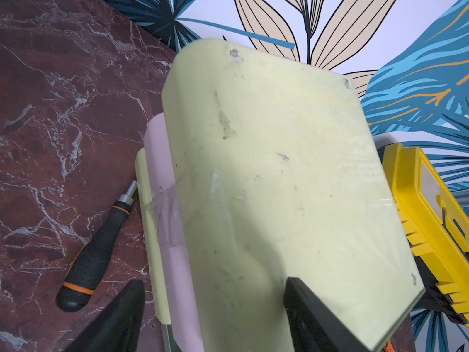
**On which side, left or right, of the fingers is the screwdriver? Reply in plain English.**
To grasp the screwdriver, the jaws have to slide left.

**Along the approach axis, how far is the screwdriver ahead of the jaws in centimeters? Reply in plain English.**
Only counting the approach direction, the screwdriver is forward of the fingertip plane by 9.2 centimetres.

